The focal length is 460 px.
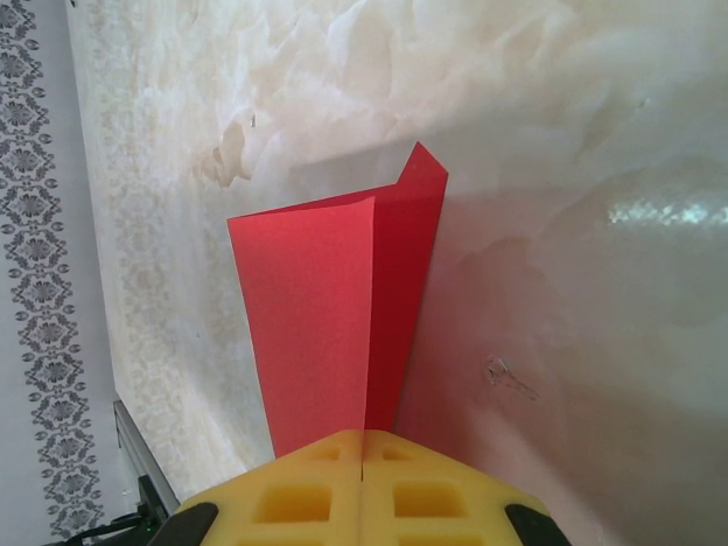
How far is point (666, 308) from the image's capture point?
73mm

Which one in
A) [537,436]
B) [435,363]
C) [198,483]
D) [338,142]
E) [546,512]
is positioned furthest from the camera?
[198,483]

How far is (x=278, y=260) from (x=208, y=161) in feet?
0.410

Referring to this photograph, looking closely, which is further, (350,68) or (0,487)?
(0,487)

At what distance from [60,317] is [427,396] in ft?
2.180

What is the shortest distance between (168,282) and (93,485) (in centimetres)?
53.5

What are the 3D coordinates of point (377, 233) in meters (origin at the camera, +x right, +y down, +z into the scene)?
(0.003, -0.009, 0.103)

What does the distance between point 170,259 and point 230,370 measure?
11.1 centimetres

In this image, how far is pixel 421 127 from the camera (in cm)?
11.2

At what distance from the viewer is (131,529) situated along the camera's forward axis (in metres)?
0.426

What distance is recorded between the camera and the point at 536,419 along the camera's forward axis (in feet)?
0.313

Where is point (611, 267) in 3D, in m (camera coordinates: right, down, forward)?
(0.043, -0.001, 0.080)

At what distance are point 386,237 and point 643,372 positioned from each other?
0.057 meters

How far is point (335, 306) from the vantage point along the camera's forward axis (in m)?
0.117

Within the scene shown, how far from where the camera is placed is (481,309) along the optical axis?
10.4 cm

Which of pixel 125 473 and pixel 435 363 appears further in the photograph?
pixel 125 473

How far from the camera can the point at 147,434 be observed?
1.547 feet

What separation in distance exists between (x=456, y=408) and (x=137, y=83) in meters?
0.330

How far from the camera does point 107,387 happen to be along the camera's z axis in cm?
66.1

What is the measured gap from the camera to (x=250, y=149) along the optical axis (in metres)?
0.191

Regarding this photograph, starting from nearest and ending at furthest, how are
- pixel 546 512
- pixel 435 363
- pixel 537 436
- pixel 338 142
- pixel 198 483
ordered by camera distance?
pixel 546 512 < pixel 537 436 < pixel 435 363 < pixel 338 142 < pixel 198 483

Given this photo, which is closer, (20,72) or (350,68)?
(350,68)

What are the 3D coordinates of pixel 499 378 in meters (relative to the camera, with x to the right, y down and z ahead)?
(0.030, 0.024, 0.102)
